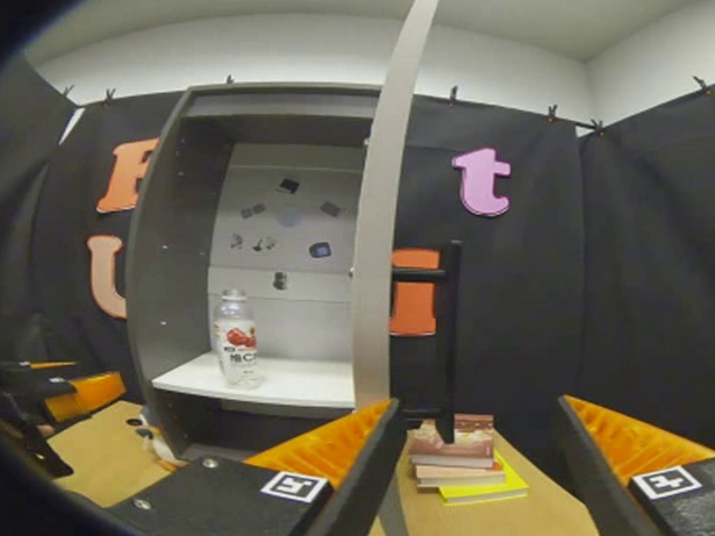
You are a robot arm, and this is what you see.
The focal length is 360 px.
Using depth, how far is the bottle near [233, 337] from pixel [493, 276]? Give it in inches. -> It comes to 29.7in.
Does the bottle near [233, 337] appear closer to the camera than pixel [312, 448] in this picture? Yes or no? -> No
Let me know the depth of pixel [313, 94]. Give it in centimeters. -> About 55.1cm.
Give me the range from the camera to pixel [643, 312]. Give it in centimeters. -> 73.3cm or so.
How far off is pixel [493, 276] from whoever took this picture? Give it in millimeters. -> Estimated at 976mm.
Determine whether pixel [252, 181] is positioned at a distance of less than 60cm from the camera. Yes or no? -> No
